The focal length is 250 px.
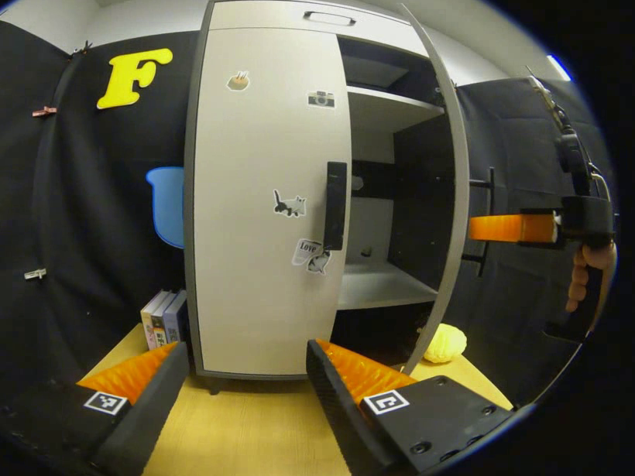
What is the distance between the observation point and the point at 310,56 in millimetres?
335

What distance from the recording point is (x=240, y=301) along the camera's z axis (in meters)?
0.395

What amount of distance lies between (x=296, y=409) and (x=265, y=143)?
2.167 ft

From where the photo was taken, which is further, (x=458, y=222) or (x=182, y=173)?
(x=182, y=173)

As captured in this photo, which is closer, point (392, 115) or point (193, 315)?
point (193, 315)

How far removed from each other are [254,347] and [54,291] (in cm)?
83.6

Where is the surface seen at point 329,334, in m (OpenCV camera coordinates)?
(0.033, 0.208, 0.445)

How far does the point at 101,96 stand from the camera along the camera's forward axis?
1.634ft

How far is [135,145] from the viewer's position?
608mm

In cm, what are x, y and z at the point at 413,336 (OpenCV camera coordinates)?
(25.6, 26.9, 54.3)

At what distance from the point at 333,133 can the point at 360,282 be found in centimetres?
37.6

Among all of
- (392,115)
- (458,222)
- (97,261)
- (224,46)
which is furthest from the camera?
(97,261)

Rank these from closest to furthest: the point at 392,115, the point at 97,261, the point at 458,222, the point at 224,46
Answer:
the point at 224,46 < the point at 458,222 < the point at 392,115 < the point at 97,261

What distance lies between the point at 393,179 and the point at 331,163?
425 mm

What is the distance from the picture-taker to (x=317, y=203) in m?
0.384

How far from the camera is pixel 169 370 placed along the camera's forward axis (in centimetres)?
9.5

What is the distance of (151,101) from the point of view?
23.36 inches

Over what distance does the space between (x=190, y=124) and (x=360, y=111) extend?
0.379 m

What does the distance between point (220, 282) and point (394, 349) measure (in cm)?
49.3

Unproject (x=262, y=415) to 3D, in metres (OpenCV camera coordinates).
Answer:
(-0.087, 0.483, 0.441)

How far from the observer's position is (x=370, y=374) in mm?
105

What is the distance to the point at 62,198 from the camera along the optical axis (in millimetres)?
507

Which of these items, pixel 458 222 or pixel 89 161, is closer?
pixel 458 222
